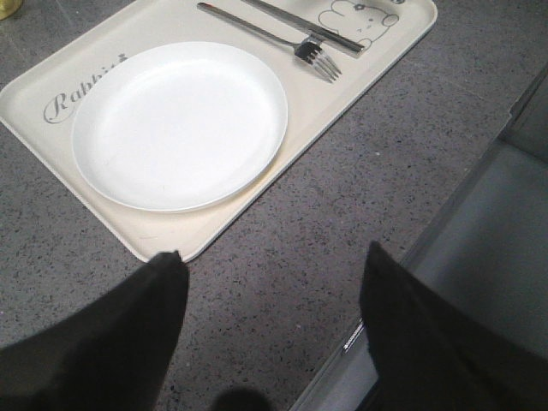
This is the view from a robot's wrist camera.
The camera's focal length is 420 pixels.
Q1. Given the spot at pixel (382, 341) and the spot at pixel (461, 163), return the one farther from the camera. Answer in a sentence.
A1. Between the spot at pixel (382, 341) and the spot at pixel (461, 163), the object deeper in the scene is the spot at pixel (461, 163).

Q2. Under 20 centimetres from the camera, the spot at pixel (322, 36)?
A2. no

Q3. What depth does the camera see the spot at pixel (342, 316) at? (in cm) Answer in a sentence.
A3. In this image, the depth of the spot at pixel (342, 316) is roughly 28.6 centimetres.

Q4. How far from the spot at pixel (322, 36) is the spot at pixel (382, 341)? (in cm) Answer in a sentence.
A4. A straight line from the spot at pixel (382, 341) to the spot at pixel (322, 36) would be 37.1 centimetres long.

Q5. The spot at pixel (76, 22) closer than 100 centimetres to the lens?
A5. yes

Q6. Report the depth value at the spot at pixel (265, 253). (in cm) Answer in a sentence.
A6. Seen from the camera, the spot at pixel (265, 253) lies at a depth of 31.3 centimetres.

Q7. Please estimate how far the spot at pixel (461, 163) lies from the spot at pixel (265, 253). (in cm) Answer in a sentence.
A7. The 3D distance between the spot at pixel (461, 163) and the spot at pixel (265, 253) comes to 17.5 centimetres.

